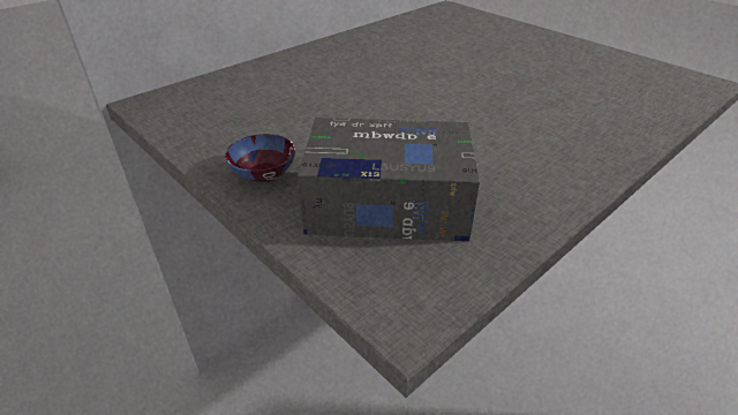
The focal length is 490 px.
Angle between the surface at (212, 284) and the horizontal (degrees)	90°
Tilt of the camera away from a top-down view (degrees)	51°
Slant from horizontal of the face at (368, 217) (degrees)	90°
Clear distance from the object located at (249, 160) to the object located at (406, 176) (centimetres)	3 centimetres
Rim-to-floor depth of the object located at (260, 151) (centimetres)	3 centimetres
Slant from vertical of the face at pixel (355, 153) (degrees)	90°
